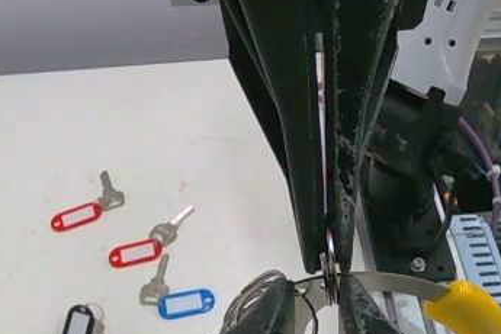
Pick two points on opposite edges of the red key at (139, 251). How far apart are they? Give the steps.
True span: about 5.0 cm
Endpoints: (109, 259), (162, 246)
Apparent span = sqrt((162 - 109)^2 + (259 - 246)^2) = 55 px
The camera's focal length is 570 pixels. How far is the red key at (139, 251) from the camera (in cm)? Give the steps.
Depth = focal length * true span / apparent span = 570 * 5.0 / 55 = 51.8 cm
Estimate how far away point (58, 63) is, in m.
0.739
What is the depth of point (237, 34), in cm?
16.7
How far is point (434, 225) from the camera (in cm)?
53.8
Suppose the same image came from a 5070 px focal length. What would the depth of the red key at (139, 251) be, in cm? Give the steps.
Depth = focal length * true span / apparent span = 5070 * 5.0 / 55 = 460.9 cm
